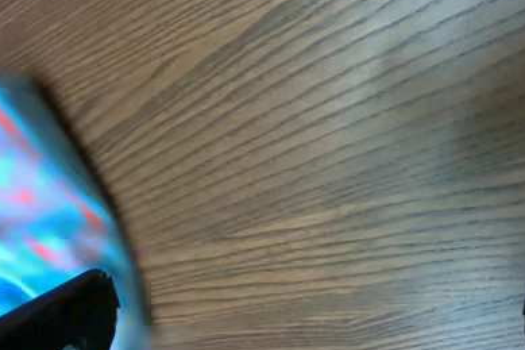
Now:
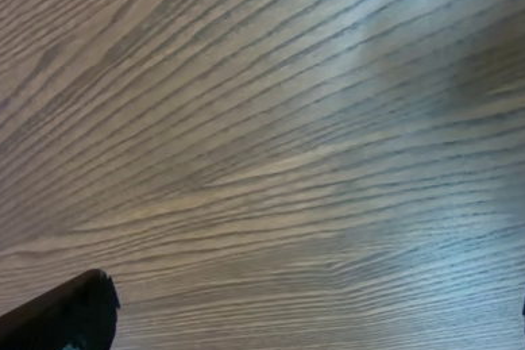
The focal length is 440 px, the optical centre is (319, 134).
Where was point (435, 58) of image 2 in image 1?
[455, 128]
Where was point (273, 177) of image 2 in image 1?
[294, 232]
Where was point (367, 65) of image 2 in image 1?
[390, 131]
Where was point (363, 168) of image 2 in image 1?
[383, 228]
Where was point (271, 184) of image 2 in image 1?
[293, 238]
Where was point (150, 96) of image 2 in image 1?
[181, 148]
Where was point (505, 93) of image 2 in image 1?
[522, 164]
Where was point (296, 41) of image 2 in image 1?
[323, 105]
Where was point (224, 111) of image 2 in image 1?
[251, 166]
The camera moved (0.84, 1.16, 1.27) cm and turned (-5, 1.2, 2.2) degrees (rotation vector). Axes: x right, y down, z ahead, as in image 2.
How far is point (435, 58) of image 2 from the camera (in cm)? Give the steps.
Match in image 1: (455, 128)
Lens distortion: small
With the camera's turn undone = (455, 128) rotated by (5, -1.2, -2.2) degrees = (445, 85)
Disparity in y = 85 - 58 = 27 px
Pixels from centre = 85 - 134 = -49 px
Depth = (focal length · move down - pixels from centre · move ahead) / disparity = (440 · 1.16 - (-49) · 1.27) / 27 = (510.4 - (-62.23)) / 27 = 572.63 / 27 = 21.2 cm
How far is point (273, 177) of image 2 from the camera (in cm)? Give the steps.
Match in image 1: (294, 232)
Lens distortion: small
With the camera's turn undone = (294, 232) rotated by (5, -1.2, -2.2) degrees = (288, 194)
Disparity in y = 194 - 177 = 17 px
Pixels from centre = 194 - 134 = 60 px
Depth = (focal length · move down - pixels from centre · move ahead) / disparity = (440 · 1.16 - 60 · 1.27) / 17 = (510.4 - 76.2) / 17 = 434.2 / 17 = 25.5 cm
